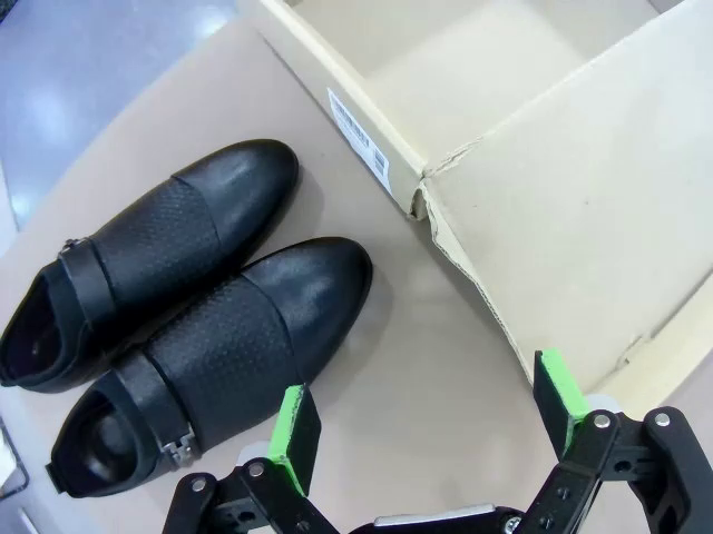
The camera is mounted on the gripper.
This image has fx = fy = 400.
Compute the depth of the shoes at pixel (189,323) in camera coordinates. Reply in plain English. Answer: The camera is 227 millimetres from the shoes at pixel (189,323).
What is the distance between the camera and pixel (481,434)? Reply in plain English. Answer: 257 millimetres from the camera.
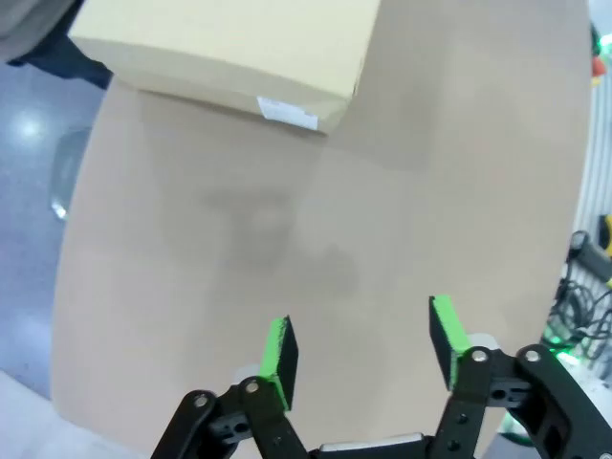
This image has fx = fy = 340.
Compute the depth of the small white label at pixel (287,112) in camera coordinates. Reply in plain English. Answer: The camera is 273 millimetres from the small white label at pixel (287,112).
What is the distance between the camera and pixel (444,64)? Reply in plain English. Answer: 333 millimetres from the camera.
